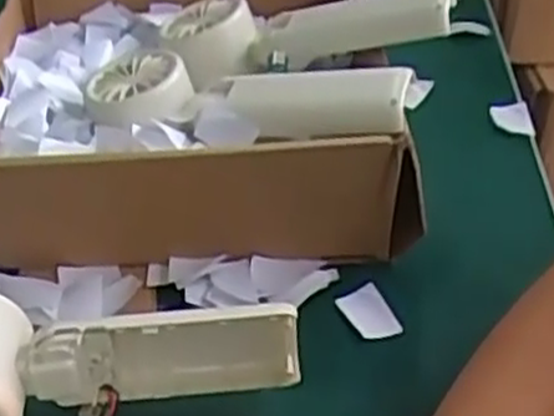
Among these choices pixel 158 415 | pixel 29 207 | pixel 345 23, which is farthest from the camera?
pixel 345 23

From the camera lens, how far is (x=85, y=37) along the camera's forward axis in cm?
53.6

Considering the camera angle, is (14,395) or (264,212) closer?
(14,395)

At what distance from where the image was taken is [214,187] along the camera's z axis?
0.419 m

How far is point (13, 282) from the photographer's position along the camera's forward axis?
434mm

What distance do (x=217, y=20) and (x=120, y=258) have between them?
0.144 metres

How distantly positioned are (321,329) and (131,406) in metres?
0.092

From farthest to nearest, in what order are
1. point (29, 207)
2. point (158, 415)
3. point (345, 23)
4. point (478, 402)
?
1. point (345, 23)
2. point (29, 207)
3. point (158, 415)
4. point (478, 402)

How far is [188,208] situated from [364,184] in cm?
8.1

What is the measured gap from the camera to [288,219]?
439 millimetres

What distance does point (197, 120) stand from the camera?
1.491 ft

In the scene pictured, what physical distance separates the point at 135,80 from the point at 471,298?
19.9 cm

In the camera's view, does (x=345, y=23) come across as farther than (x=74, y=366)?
Yes

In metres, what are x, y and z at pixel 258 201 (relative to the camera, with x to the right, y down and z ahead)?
(-0.009, -0.003, 0.430)

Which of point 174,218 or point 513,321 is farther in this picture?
point 174,218

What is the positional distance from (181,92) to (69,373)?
0.545ft

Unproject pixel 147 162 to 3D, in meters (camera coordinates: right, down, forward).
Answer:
(-0.057, -0.020, 0.404)

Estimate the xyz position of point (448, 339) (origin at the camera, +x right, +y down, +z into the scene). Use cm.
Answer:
(7.9, 6.1, 43.2)

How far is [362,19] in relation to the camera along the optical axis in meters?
0.485

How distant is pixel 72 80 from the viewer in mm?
501

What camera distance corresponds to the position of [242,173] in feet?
1.367

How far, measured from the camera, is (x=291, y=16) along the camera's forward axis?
1.673ft

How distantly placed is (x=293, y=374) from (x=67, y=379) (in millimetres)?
92
